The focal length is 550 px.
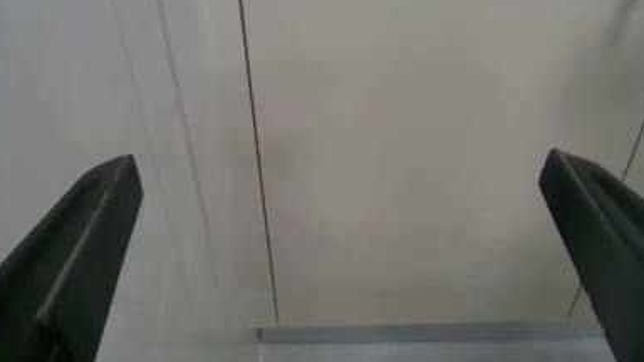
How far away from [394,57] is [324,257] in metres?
0.28

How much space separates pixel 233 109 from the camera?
1.781ft

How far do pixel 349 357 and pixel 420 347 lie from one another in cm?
11.2

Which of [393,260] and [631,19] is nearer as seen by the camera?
[631,19]

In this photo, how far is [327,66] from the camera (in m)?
0.52

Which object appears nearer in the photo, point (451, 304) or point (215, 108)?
point (215, 108)

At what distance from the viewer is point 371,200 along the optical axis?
2.066ft

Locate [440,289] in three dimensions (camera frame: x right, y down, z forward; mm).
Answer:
(159, 146, 740)

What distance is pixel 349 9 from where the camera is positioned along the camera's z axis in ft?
1.58

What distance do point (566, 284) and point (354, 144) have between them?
1.253ft

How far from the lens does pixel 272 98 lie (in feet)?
1.77

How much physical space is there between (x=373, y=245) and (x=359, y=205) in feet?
0.23

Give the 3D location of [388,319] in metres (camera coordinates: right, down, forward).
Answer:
(0.093, 0.198, 0.780)

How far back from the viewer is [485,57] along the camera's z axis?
0.52 meters

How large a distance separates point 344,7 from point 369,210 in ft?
0.81

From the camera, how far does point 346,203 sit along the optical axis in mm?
632

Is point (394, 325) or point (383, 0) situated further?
point (394, 325)

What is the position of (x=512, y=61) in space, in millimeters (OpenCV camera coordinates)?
(178, -113, 520)

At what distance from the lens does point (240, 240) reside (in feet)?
2.11

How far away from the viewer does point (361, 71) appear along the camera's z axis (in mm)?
524

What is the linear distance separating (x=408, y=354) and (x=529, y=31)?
53.0 cm
